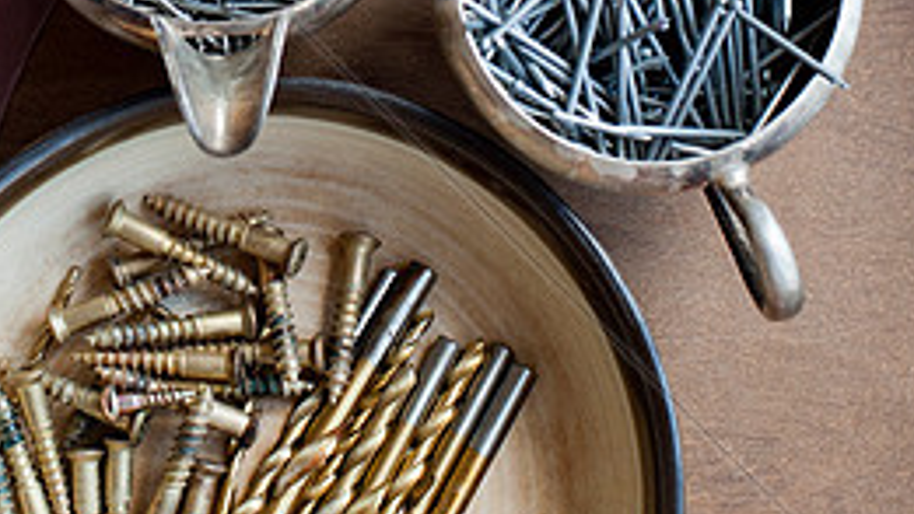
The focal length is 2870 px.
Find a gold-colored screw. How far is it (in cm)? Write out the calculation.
Location: (176, 330)
Opposite edges: (85, 340), (253, 319)
Apparent span = √((253 - 85)² + (340 - 319)²) = 169 px
True span ≈ 3.3 cm
Distance from the camera = focal length · true span / apparent span = 2870 · 3.3 / 169 = 56.0 cm
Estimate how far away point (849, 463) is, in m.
0.566
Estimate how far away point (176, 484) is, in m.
0.550
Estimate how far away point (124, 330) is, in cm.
55.4
